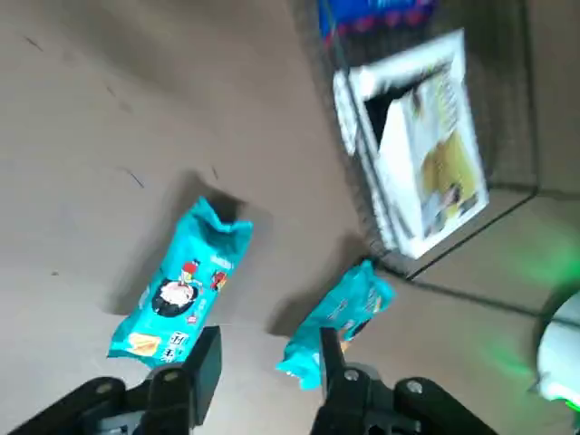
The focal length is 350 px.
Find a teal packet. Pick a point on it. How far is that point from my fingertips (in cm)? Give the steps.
Where the fingertips would meet: pixel (271, 342), depth ≈ 15.6 cm
Teal packet: pixel (159, 333), depth ≈ 24.0 cm
Ahead = object depth - fingertip depth = 24.0 - 15.6 = 8.4 cm
Right of the fingertips ≈ -8.2 cm
Down from the fingertips ≈ 2.4 cm
Distance = sqrt(ahead^2 + right^2 + down^2) = sqrt(8.4^2 + (-8.2)^2 + 2.4^2) = 12.0 cm
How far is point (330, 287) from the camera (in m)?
0.334
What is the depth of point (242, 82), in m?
0.263
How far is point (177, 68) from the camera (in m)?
0.244
